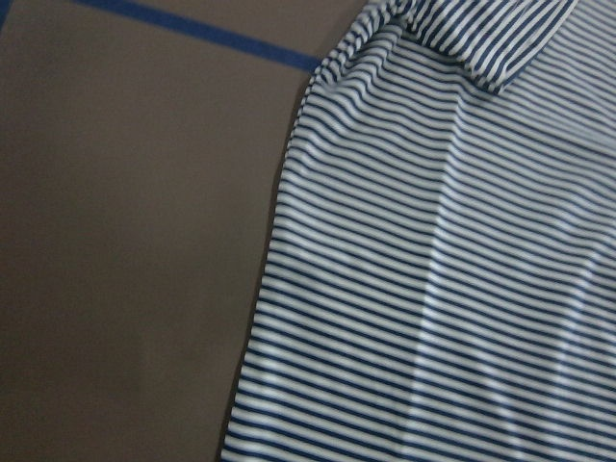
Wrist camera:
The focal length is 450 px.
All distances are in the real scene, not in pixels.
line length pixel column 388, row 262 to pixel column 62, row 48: 196 mm
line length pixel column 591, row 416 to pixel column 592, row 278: 78 mm
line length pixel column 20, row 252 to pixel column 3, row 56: 96 mm
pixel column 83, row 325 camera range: 198 mm
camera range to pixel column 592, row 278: 266 mm
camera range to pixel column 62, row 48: 219 mm
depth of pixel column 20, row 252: 199 mm
